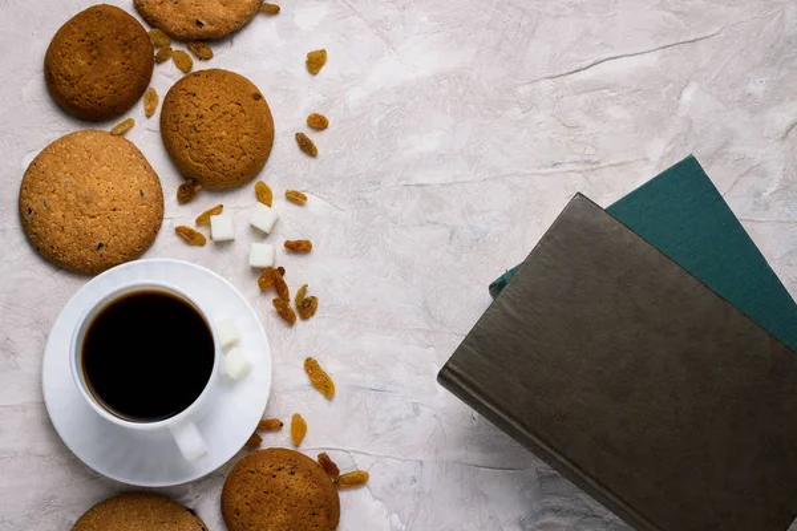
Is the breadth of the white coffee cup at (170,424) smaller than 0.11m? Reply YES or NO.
YES

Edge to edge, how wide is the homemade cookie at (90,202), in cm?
Looks like 9cm.

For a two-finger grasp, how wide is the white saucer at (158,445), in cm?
I'd put it at 14cm.

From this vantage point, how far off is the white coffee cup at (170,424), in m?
Around 0.92m.

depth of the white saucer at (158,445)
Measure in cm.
97cm or so.

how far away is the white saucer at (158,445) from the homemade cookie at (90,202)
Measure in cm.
Straight line: 16cm.

